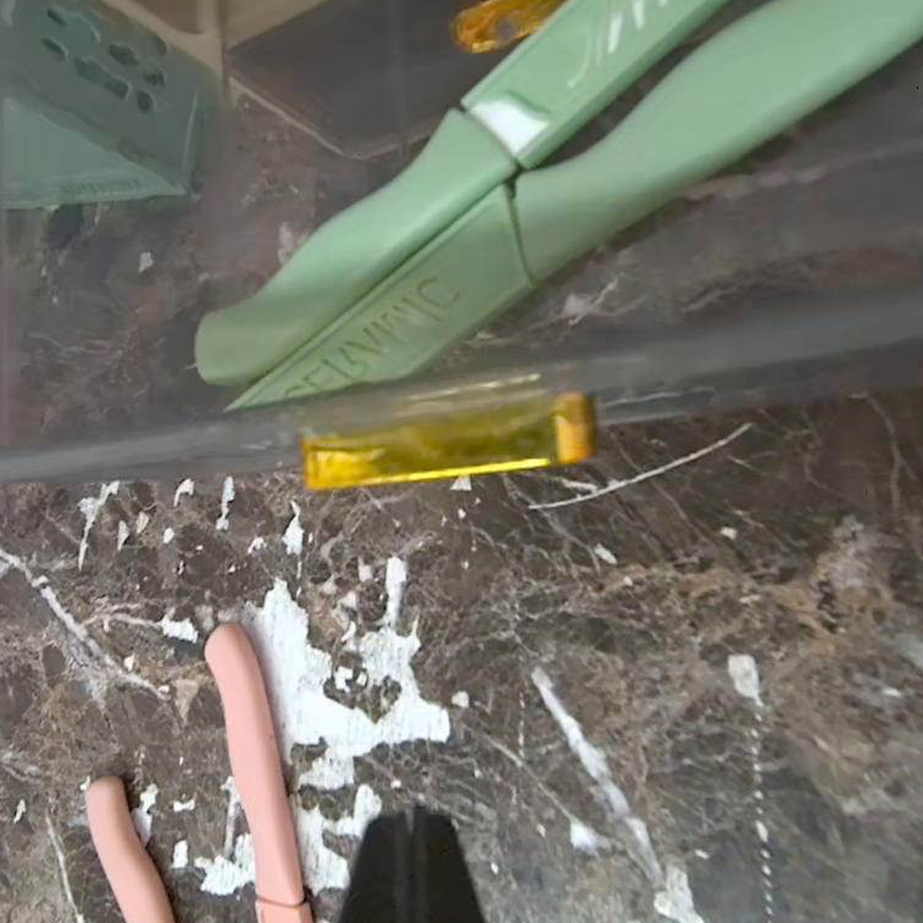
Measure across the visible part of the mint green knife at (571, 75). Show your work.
Real span ≈ 2.0 cm
Edges: (534, 34), (602, 109)
Span in the image = √((602 − 534)² + (109 − 34)²) = 101 px
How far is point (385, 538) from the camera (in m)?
0.277
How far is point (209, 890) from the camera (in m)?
0.297
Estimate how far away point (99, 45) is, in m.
0.187
